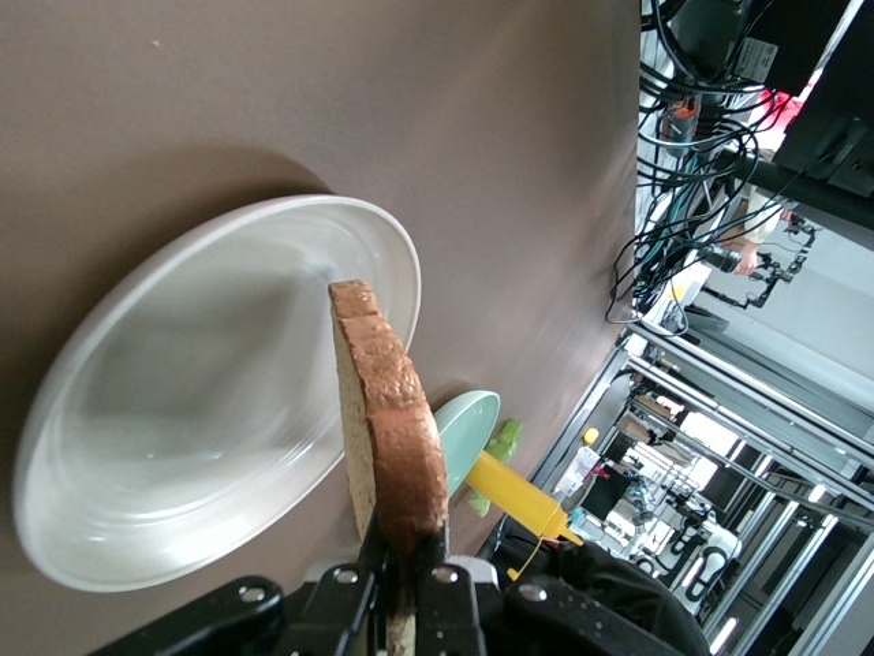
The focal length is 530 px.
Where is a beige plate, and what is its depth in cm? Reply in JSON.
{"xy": [179, 410], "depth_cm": 21.9}
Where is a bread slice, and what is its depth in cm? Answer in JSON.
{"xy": [389, 424], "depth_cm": 13.7}
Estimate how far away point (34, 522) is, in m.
0.174
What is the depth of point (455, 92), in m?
0.273
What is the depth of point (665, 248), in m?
1.027
